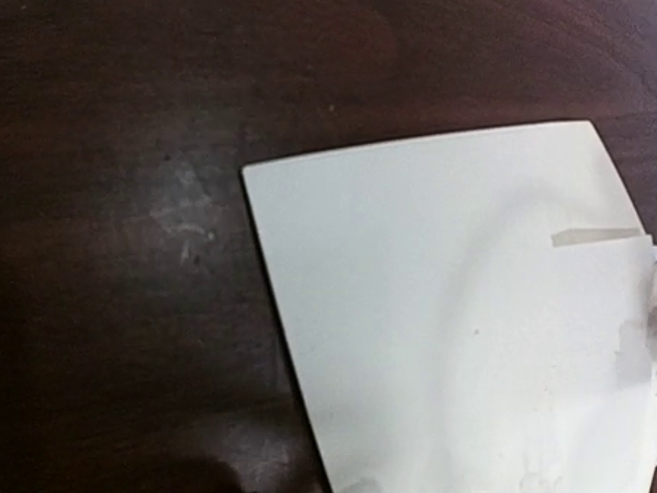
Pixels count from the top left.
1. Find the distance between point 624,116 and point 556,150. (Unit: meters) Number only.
0.069
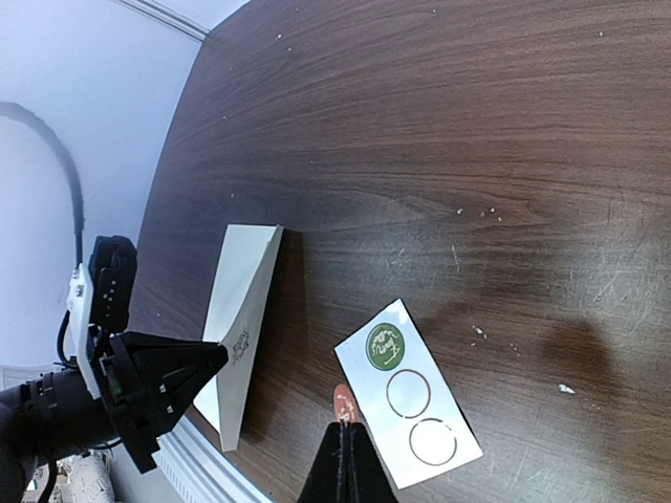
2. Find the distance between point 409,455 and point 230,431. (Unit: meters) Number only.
0.185
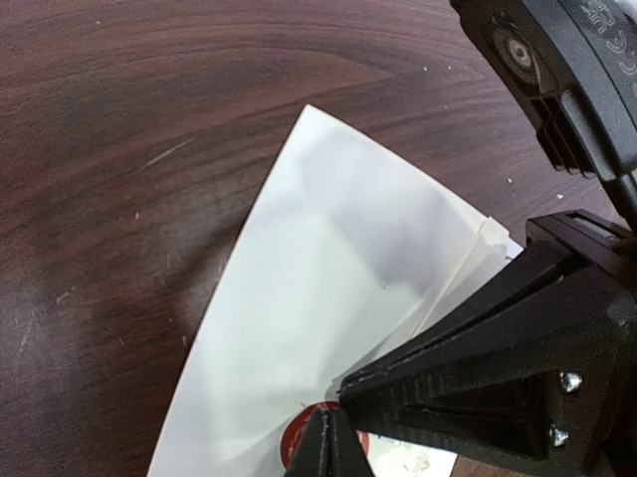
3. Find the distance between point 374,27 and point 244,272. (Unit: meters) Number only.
0.141
